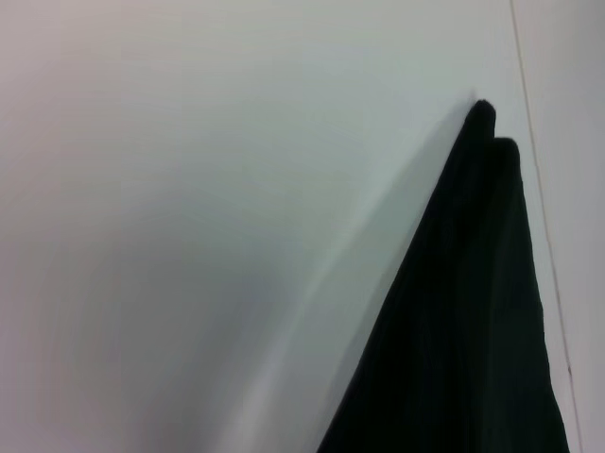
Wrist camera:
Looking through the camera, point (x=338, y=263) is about 194 millimeters away.
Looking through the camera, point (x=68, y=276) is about 109 millimeters away.
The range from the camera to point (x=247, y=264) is 153 millimeters.
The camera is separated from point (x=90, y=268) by 113 millimeters.
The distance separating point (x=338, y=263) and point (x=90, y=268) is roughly 97 millimeters.
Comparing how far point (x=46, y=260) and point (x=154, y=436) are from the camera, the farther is point (x=154, y=436).
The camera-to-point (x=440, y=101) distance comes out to 263 millimeters.
